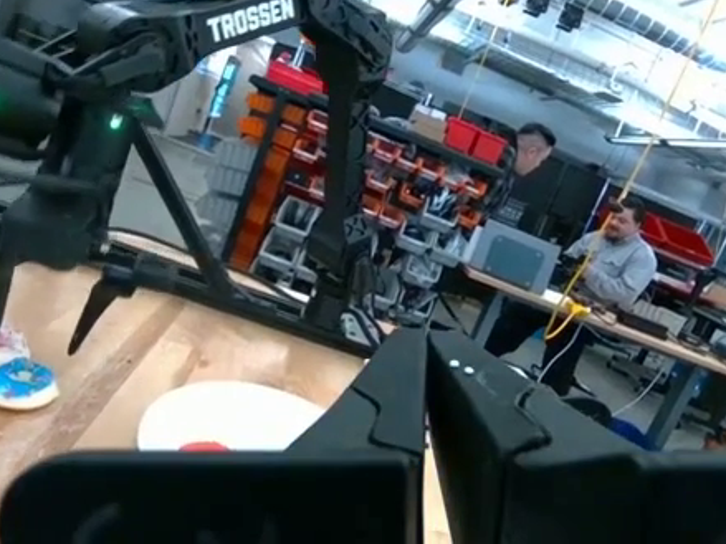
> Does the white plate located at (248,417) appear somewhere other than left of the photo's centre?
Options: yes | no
no
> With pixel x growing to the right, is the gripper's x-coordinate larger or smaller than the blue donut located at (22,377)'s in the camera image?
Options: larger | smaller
larger
